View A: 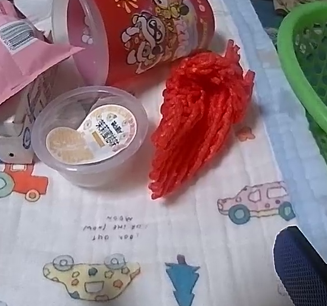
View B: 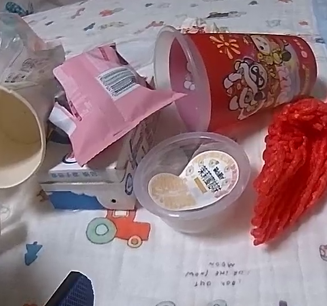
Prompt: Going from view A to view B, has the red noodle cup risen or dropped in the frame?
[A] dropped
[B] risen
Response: A

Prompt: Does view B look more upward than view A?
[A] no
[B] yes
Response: B

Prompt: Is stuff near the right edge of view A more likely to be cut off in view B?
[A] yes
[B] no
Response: A

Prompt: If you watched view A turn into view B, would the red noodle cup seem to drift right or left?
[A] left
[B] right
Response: B

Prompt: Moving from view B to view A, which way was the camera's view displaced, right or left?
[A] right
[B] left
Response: A

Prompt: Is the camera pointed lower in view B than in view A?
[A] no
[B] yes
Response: A

